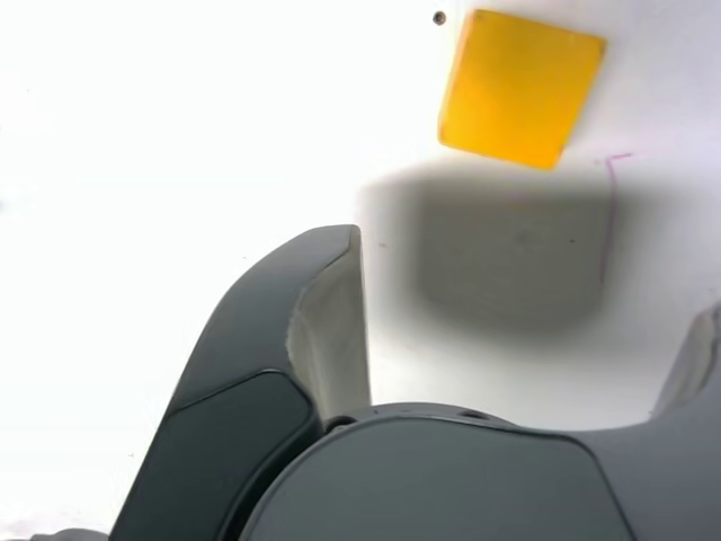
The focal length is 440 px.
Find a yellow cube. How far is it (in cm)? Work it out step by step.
Pixel: (521, 87)
Edges: (449, 73), (583, 106)
Size in the image = √((583 - 449)² + (106 - 73)²) = 138 px
True size ≈ 4.2 cm
Depth = focal length · true size / size in the image = 440 · 4.2 / 138 = 13.4 cm
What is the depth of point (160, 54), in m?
0.184
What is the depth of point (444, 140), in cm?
14.7
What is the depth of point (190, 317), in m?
0.252
